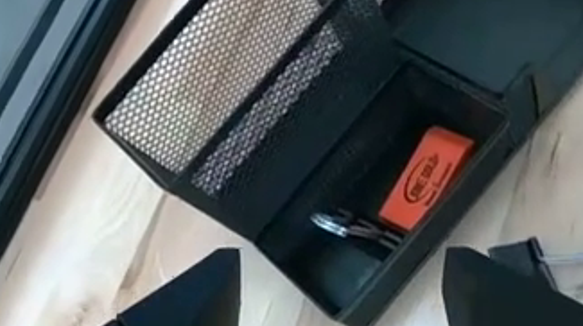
Quick one: left or right to line the gripper up with the red eraser?

Right

To move the black clip near (343, 226) onto the spot where the red eraser near (427, 174) is, which way and how far in camera left/right, up/down and forward/back?

0.037 meters right, 0.023 meters up and 0.006 meters back

